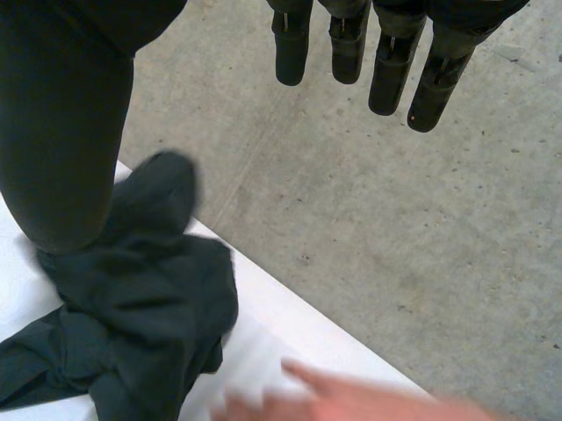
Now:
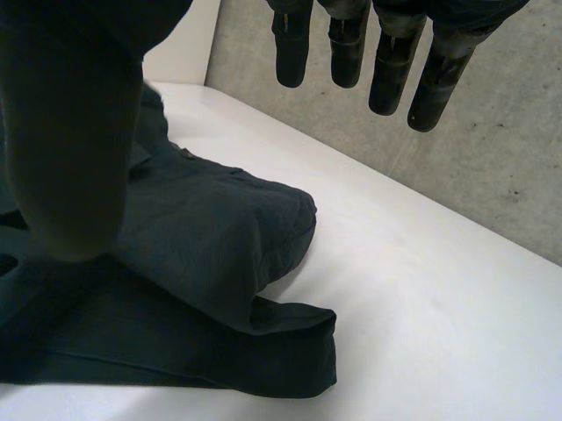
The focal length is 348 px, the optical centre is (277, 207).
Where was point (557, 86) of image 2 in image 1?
[337, 177]
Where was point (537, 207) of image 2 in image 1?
[321, 271]
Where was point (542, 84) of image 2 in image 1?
[328, 174]
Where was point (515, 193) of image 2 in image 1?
[306, 258]
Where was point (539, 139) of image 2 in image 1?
[324, 216]
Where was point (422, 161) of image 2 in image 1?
[240, 220]
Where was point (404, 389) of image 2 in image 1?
out of view
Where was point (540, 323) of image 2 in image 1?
[290, 377]
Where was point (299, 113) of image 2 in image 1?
[137, 155]
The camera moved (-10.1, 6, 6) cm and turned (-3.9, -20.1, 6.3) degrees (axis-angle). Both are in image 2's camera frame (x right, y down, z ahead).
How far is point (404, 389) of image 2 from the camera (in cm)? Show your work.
In image 1: out of view, so can't triangulate
Depth ≈ 26.9 cm
